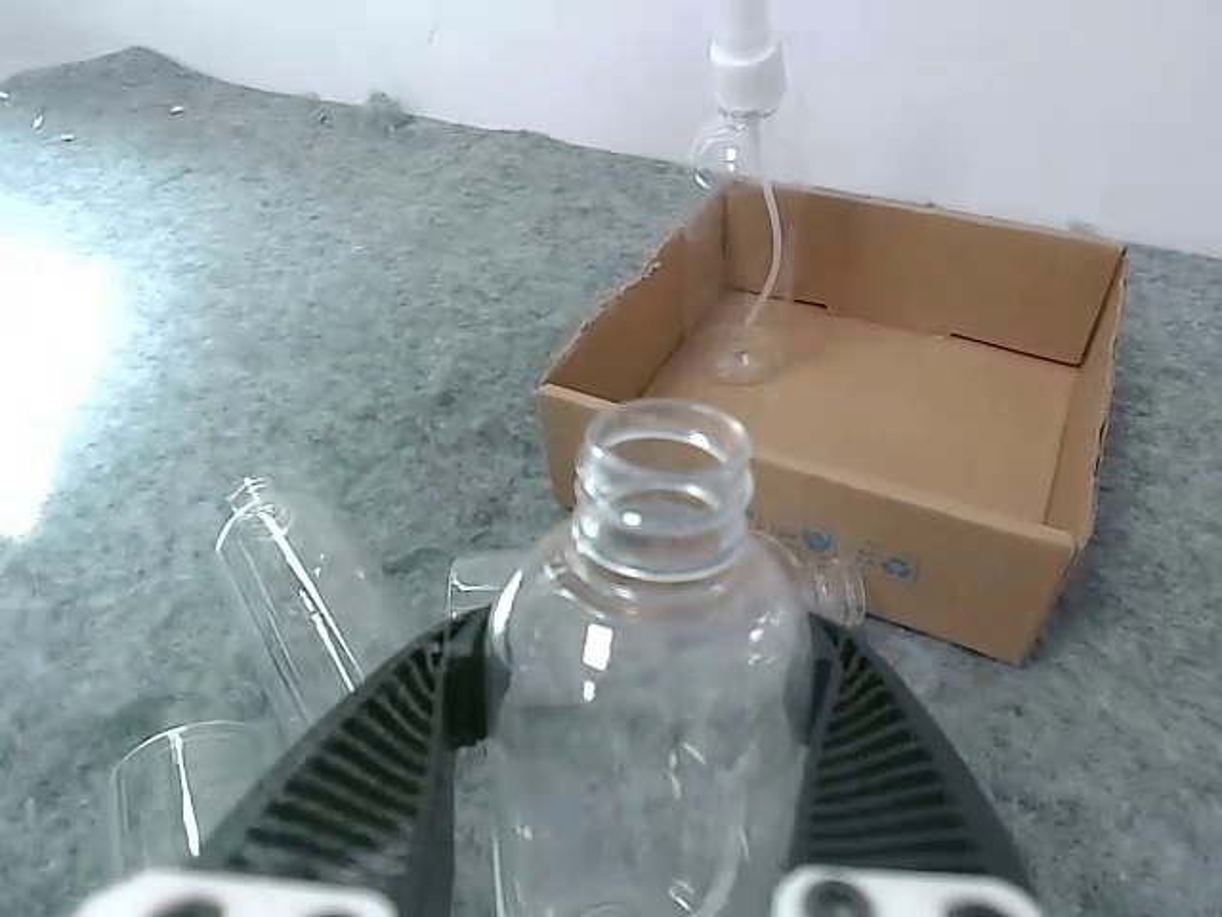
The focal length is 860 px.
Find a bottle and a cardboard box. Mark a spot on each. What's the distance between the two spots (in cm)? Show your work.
Bottle: at (652, 644), depth: about 11.0 cm
Cardboard box: at (927, 434), depth: about 32.6 cm
Gap in the image plane: about 11.5 cm
Depth gap = 32.6 - 11.0 = 21.6 cm
Distance = sqrt(gap in the image plane^2 + depth gap^2) = sqrt(11.5^2 + 21.6^2) = 24.5 cm
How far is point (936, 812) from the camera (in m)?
0.086
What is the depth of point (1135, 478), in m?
0.310
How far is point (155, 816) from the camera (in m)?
0.234
